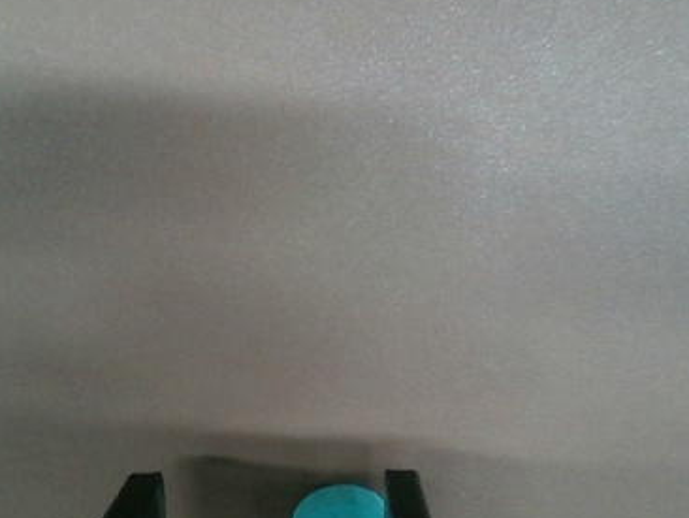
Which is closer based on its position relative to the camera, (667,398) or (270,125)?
(270,125)

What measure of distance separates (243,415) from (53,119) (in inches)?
3.00

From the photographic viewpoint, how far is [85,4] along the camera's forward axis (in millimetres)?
145

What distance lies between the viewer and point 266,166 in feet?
0.508

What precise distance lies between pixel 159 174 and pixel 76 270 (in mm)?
28

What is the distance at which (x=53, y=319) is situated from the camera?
0.515 ft

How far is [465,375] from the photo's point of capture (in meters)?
0.168

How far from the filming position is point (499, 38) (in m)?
0.154

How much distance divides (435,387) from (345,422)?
0.022 m

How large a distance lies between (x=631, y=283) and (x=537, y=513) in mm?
59

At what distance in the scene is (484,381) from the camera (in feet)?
0.553

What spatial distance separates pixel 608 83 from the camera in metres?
0.158

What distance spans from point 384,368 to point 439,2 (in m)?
0.080

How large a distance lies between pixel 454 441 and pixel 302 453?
0.116ft

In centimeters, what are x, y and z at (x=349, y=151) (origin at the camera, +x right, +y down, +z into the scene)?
(0.1, -2.3, 15.6)

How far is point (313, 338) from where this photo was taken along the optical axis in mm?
163

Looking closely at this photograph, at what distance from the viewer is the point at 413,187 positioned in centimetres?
15.8

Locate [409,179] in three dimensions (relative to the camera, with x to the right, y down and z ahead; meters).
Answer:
(0.014, -0.017, 0.158)

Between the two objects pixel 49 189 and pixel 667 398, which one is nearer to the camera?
pixel 49 189

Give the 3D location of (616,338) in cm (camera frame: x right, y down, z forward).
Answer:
(6.2, 1.8, 16.9)
